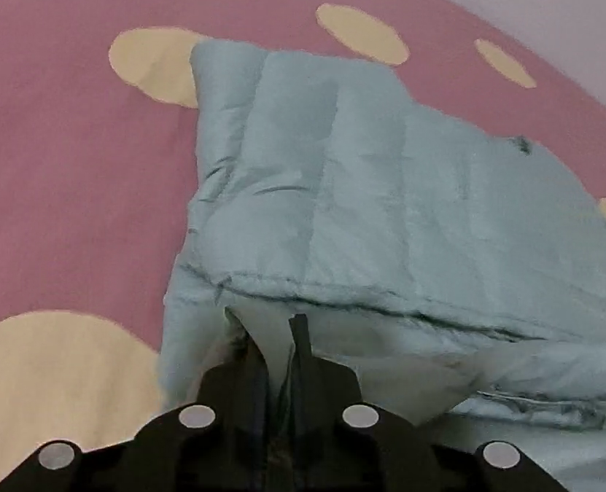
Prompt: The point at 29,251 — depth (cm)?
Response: 18.9 centimeters.

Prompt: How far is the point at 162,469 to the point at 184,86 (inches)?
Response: 11.1 inches.

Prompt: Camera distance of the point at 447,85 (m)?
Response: 0.447 meters.

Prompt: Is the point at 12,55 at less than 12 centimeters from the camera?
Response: No.

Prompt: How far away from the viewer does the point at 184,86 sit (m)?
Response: 0.295 meters.

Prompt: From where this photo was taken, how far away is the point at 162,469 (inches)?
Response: 2.5 inches.

